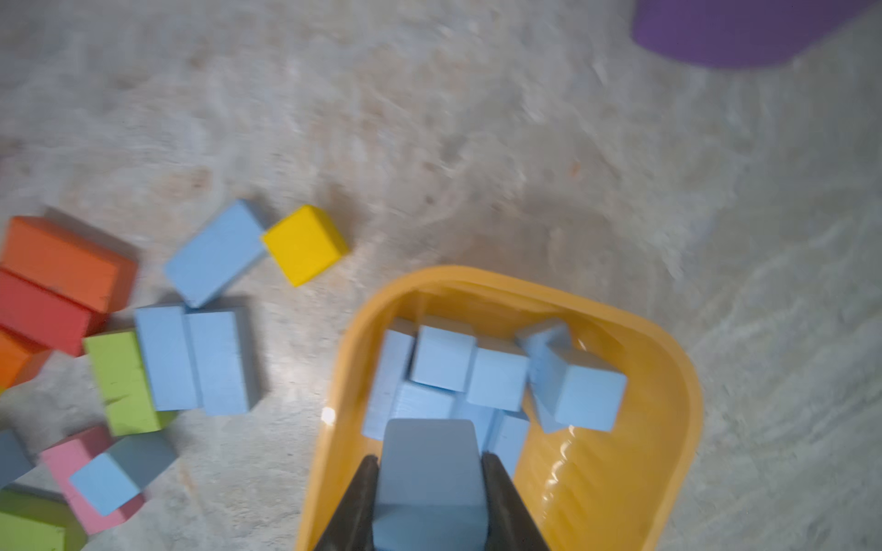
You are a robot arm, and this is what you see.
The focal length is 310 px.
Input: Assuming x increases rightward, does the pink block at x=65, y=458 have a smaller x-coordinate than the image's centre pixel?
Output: Yes.
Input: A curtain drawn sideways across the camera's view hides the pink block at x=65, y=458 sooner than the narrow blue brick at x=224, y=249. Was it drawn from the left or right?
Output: Left.
